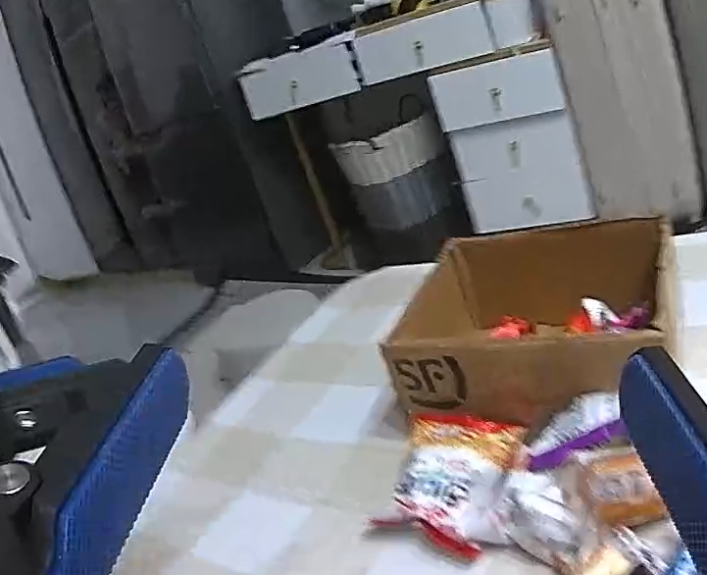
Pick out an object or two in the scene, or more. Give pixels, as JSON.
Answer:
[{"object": "box", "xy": [534, 331]}]

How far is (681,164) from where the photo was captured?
1320mm

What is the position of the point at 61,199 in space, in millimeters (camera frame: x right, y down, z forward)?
(-1528, -406, 2848)

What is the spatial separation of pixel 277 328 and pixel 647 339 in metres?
1.15

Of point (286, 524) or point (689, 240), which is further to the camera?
point (689, 240)

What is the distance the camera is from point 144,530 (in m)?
0.47

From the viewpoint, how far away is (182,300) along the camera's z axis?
2.43 m

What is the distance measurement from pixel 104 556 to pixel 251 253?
85.34 inches

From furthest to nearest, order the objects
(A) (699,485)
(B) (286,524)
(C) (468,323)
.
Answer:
(C) (468,323)
(B) (286,524)
(A) (699,485)

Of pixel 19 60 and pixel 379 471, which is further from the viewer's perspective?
pixel 19 60

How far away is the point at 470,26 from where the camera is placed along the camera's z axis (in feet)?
4.67

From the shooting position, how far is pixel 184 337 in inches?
81.53

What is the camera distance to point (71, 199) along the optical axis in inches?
110.22

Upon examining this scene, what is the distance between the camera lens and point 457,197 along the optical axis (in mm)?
1864

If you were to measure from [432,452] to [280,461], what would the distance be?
0.18m

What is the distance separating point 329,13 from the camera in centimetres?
208.4

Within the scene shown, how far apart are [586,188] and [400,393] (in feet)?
4.10

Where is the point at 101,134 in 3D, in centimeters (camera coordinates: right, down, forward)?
(-112.4, -63.4, 243.0)
